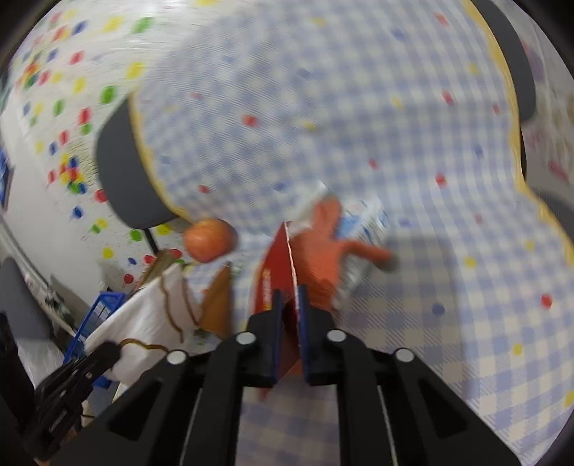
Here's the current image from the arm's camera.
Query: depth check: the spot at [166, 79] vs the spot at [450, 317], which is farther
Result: spot at [166, 79]
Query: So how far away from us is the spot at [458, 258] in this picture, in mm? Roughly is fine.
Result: 167
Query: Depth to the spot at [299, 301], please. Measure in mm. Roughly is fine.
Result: 105
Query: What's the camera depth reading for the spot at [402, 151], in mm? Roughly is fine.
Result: 233
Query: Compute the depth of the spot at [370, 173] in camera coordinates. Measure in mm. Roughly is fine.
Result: 265
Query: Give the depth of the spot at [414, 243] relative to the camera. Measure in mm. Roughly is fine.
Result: 204
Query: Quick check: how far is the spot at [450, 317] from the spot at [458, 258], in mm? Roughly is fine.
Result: 66
